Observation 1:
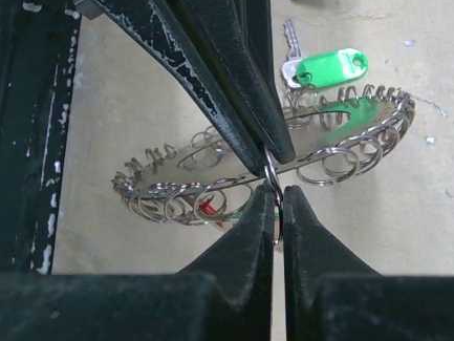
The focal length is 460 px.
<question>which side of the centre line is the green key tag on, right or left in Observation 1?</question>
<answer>Right</answer>
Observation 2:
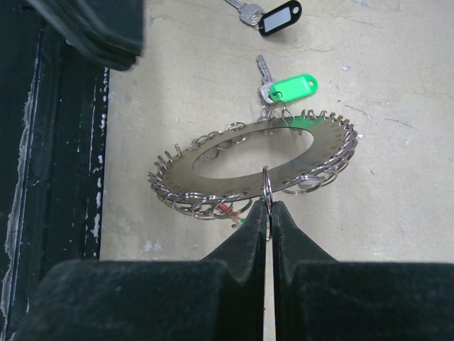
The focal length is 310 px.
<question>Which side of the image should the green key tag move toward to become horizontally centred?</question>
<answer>Left</answer>
